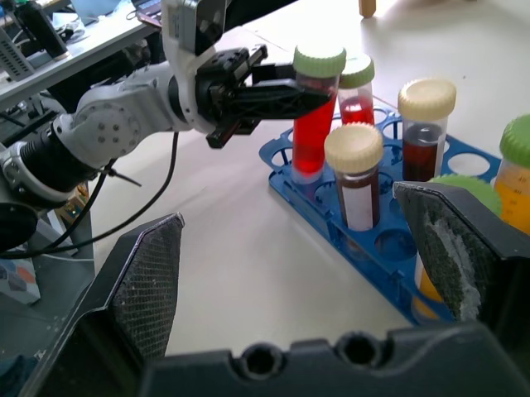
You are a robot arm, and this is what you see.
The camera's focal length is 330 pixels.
> Find the true width of the cream cap at (354, 145).
3.4 centimetres or so.
> Quick one: depth of the cream cap at (354, 145)?
19.2 centimetres or so.
> Estimate the camera's range to the white label at (358, 198).
Approximately 21.2 centimetres.
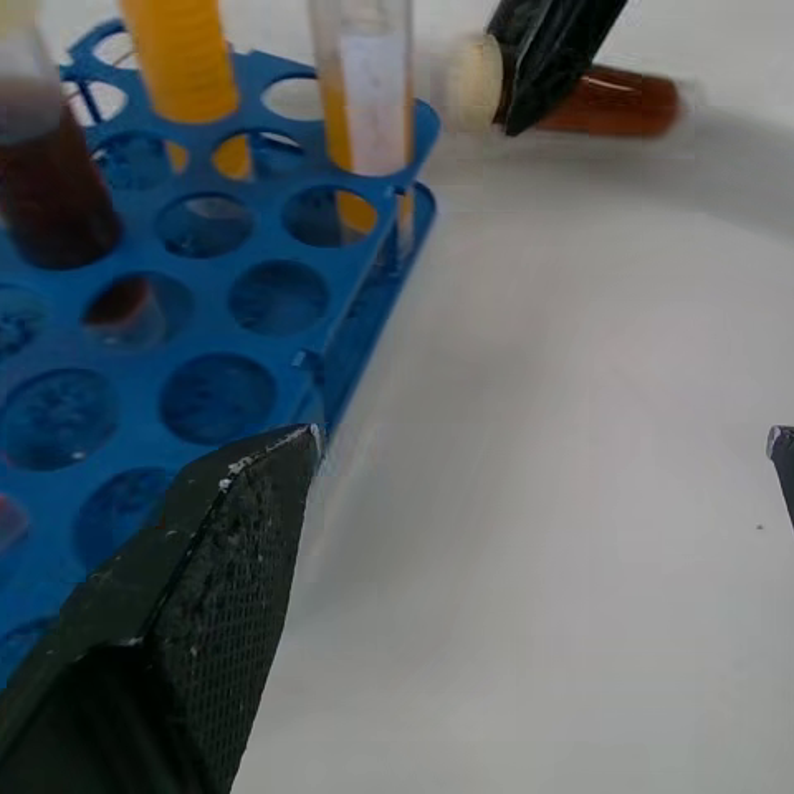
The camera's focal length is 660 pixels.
> Find the true width of the white label at (374, 58).
1.8 centimetres or so.
> Quick one: depth of the white label at (374, 58)?
18.2 centimetres or so.
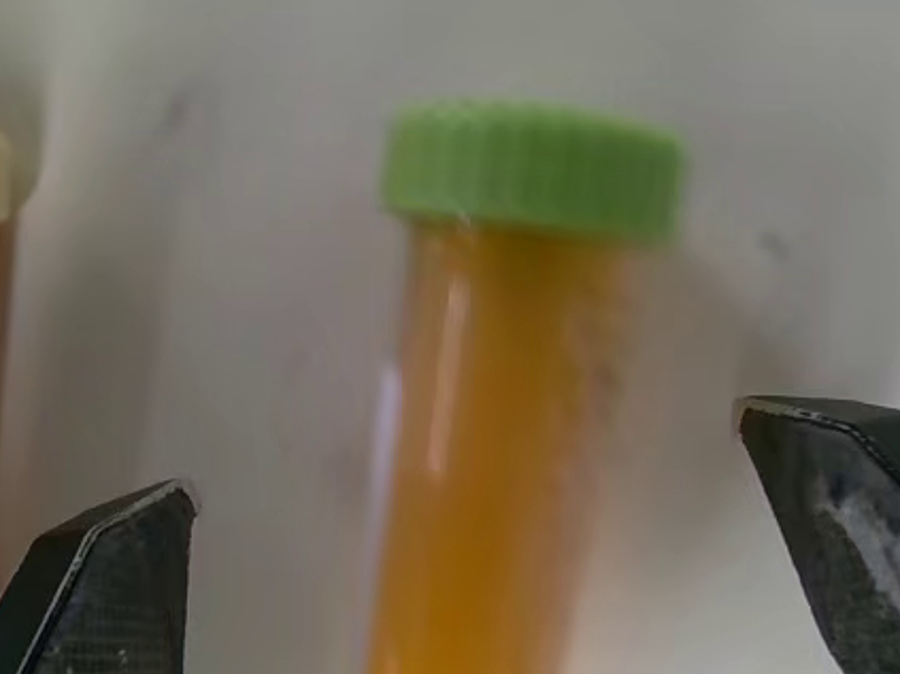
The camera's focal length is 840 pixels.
> Find the true width of the green cap at (522, 164).
1.2 centimetres or so.
> Quick one: depth of the green cap at (522, 164)?
8.5 centimetres or so.
